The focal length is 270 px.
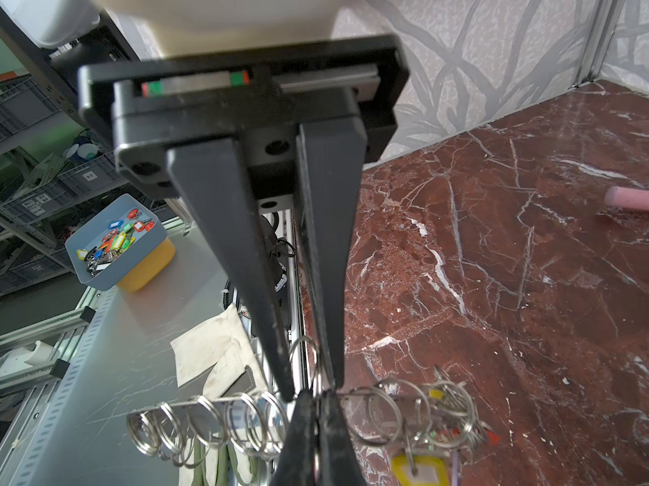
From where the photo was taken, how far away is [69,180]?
70.92 inches

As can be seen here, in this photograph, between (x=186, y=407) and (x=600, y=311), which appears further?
(x=600, y=311)

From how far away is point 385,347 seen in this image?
1.263ft

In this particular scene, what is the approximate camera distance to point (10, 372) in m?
0.570

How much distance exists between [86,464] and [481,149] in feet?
2.845

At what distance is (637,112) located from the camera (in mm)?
517

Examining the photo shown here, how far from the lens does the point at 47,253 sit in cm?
217.6

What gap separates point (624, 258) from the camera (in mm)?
369

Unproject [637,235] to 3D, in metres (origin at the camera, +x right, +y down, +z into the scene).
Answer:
(0.415, -0.010, 0.382)

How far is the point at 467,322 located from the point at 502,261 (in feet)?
0.364

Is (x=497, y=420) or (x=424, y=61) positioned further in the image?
(x=424, y=61)

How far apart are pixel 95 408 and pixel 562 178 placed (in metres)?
0.881

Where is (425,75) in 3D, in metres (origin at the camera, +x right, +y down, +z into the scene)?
(0.224, -0.350, 0.627)

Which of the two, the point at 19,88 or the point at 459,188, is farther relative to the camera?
the point at 19,88

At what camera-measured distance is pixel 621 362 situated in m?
0.304

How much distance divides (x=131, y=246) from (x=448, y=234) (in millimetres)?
616

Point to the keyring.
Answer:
(229, 420)

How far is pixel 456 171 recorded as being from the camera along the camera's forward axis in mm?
561

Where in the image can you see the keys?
(419, 467)
